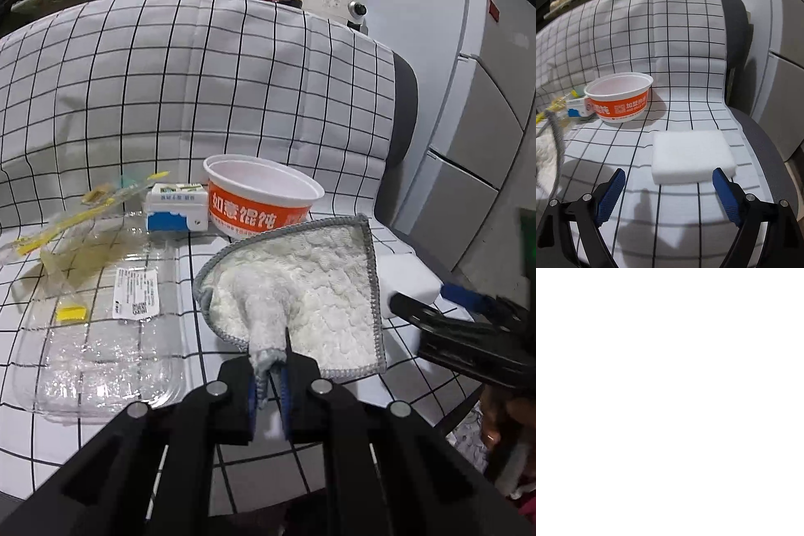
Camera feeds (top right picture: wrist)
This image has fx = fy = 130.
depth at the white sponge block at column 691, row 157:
15.0cm
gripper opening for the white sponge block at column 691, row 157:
7.0cm
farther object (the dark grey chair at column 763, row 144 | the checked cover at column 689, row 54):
the checked cover
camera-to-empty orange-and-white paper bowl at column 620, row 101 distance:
20.6cm
